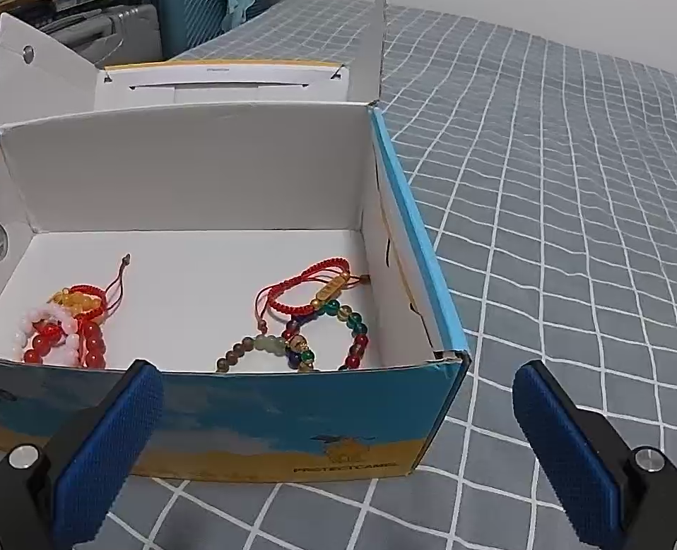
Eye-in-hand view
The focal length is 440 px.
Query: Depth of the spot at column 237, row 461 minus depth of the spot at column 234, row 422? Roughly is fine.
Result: 3 cm.
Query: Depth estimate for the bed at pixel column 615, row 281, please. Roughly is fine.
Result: 35 cm.
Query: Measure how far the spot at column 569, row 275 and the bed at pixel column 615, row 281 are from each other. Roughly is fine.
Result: 5 cm.
